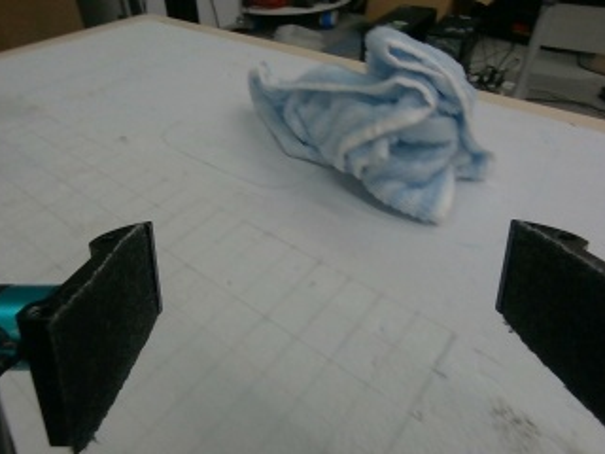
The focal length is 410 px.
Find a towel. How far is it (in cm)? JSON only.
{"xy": [377, 118], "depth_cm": 23.4}
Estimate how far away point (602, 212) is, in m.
0.257
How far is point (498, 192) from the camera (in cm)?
27.7
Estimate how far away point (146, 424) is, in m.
0.165
